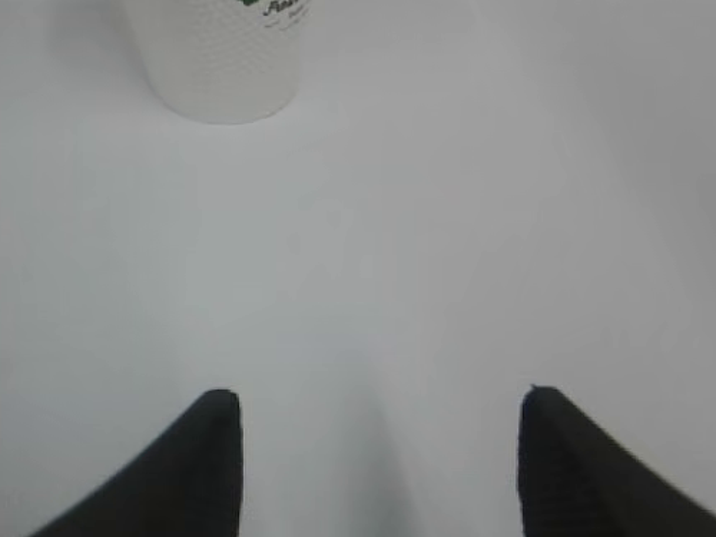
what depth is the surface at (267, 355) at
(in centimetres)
The camera is 20.2 centimetres from the surface at (267, 355).
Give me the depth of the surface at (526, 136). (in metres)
The depth is 0.269 metres.
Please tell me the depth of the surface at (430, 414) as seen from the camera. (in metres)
Somewhere near 0.195 metres.
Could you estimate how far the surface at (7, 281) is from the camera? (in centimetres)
I'd estimate 21.0 centimetres.
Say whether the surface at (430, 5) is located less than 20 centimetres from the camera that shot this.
No.
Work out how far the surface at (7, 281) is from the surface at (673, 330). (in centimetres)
Just about 20.1 centimetres.
